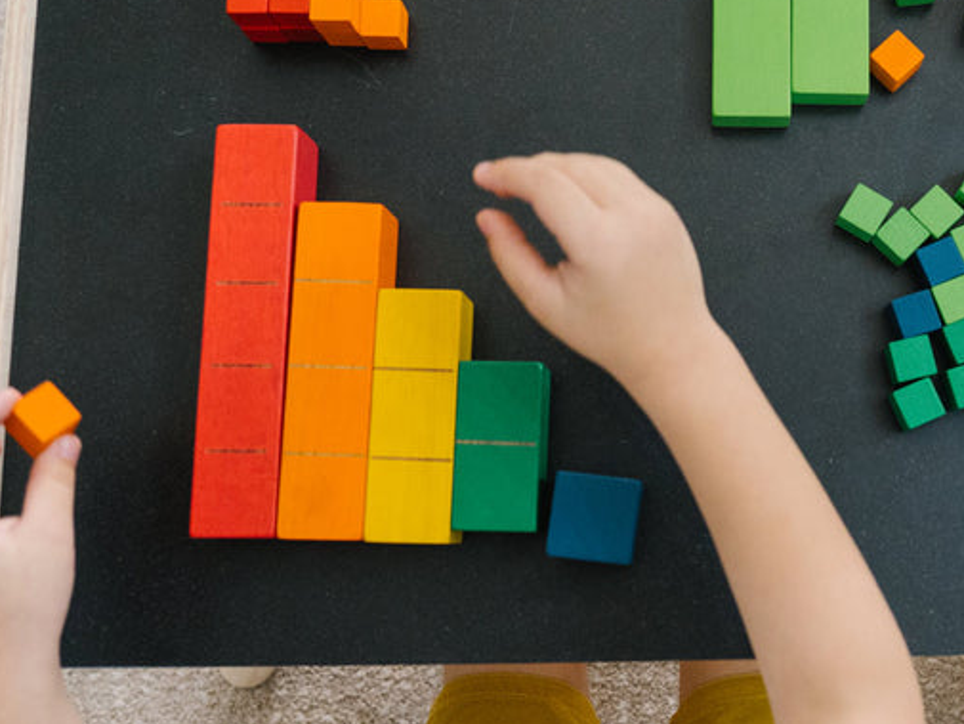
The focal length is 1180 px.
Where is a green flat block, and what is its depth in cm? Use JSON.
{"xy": [751, 46], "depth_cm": 56.9}
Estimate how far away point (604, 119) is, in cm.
57.6
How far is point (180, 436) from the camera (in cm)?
55.6
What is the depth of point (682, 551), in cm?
55.1
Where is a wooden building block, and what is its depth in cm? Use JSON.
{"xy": [247, 323], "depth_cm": 54.5}
